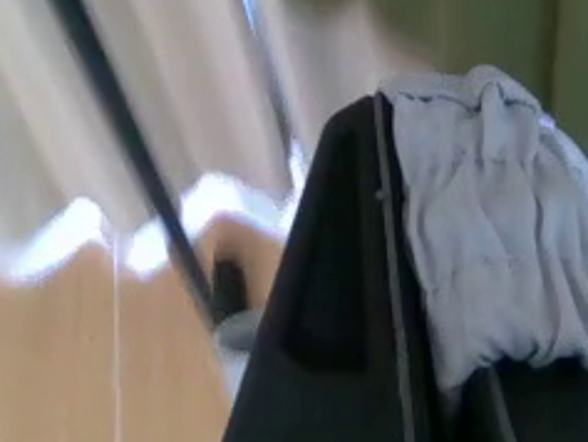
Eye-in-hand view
the surface at (x=65, y=381) depth estimate (cm): 108.0
the surface at (x=135, y=43) depth estimate (cm): 82.1
the surface at (x=8, y=296) depth estimate (cm): 116.1
the surface at (x=194, y=125) depth estimate (cm): 91.9
the surface at (x=132, y=410) depth estimate (cm): 104.4
the surface at (x=8, y=336) depth estimate (cm): 112.7
measured depth of the surface at (x=140, y=261) (cm): 114.4
